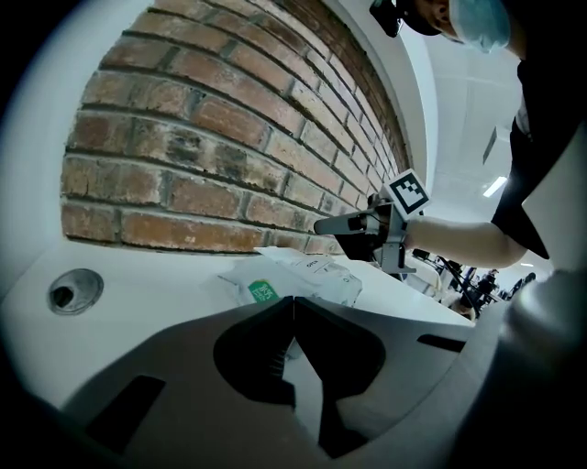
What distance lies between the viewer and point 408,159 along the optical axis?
74.5 cm

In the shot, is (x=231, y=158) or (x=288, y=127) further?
(x=288, y=127)

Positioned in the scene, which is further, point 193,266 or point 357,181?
point 357,181

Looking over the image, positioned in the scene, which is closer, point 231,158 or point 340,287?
point 340,287

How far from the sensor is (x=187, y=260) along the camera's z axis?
0.176 metres

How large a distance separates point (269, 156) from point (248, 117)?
2.79 inches

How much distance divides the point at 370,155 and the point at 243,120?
0.441 m

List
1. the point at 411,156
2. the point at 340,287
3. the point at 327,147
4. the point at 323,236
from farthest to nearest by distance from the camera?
1. the point at 411,156
2. the point at 323,236
3. the point at 327,147
4. the point at 340,287

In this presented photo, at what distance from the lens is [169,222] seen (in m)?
0.156

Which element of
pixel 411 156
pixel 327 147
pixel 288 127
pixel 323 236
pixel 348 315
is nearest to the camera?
pixel 348 315

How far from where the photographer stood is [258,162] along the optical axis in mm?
210

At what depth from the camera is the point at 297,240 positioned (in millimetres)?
336

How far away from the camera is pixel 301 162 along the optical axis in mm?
262

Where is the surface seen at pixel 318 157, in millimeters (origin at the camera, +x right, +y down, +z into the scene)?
(55, -169, 284)

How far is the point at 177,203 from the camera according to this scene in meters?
0.157

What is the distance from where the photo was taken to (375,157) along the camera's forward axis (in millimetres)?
447

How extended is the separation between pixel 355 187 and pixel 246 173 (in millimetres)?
357

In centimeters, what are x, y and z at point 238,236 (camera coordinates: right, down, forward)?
(-9.9, 0.7, 23.4)

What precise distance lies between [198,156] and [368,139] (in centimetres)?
49.2

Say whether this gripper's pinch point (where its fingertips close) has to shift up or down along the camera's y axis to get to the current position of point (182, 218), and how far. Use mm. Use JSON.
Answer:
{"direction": "up", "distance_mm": 74}

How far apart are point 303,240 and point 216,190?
22.9 centimetres

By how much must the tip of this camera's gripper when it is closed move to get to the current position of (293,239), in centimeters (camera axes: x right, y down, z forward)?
(-1.0, -3.8, 21.5)

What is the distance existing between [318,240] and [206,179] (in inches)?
12.22

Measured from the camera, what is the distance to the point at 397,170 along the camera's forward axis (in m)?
0.669

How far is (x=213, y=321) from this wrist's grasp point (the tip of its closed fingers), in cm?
7.2

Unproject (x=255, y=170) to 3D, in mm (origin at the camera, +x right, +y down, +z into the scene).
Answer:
(-63, -102, 212)

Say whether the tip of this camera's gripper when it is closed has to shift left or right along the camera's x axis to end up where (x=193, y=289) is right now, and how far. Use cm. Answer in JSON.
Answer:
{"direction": "left", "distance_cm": 13.0}
